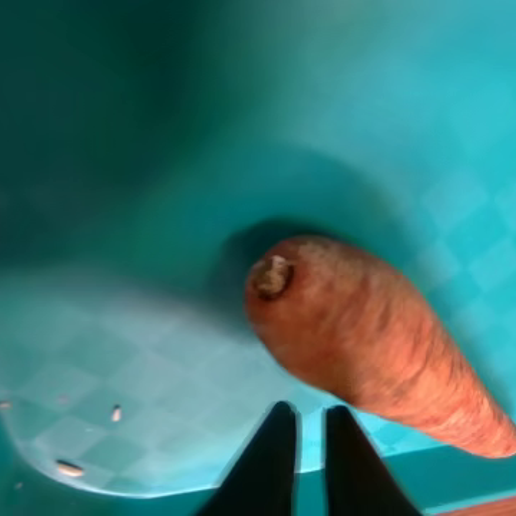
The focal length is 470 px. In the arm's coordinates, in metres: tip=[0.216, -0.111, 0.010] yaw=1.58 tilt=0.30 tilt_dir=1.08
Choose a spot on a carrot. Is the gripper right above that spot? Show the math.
Carrot: at (347, 327)
Spot straight below the gripper: (284, 351)
Error right in the picture ≈ 0.006 m
Error up in the picture ≈ 0.028 m
Picture right, in the arm's axes = (cos(yaw), sin(yaw)) = (cos(1.58), sin(1.58)) = (-0.009, 1.000)
Picture up, in the arm's axes = (-sin(yaw), cos(yaw)) = (-1.000, -0.009)
Move = error right × picture right + error up × picture up = 0.006 × (-0.009, 1.000) + 0.028 × (-1.000, -0.009) = (-0.028, 0.006) m
Goal = tip + move = (0.216, -0.111) + (-0.028, 0.006) = (0.188, -0.105) m
Distance to move = √((-0.028)² + 0.006²) = 0.029 m
Lined up (within 0.02 m)? 0.029 ≥ 0.02, so no
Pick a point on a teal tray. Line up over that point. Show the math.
Teal tray: at (102, 141)
Spot straight below the gripper: (284, 351)
Error right in the picture ≈ -0.028 m
Error up in the picture ≈ 0.056 m
Picture right, in the arm's axes = (cos(yaw), sin(yaw)) = (cos(1.58), sin(1.58)) = (-0.009, 1.000)
Picture up, in the arm's axes = (-sin(yaw), cos(yaw)) = (-1.000, -0.009)
Move = error right × picture right + error up × picture up = -0.028 × (-0.009, 1.000) + 0.056 × (-1.000, -0.009) = (-0.056, -0.029) m
Goal = tip + move = (0.216, -0.111) + (-0.056, -0.029) = (0.160, -0.140) m
Distance to move = √((-0.056)² + (-0.029)²) = 0.063 m
Lined up before moving (within 0.02 m)? 0.063 ≥ 0.02, so no
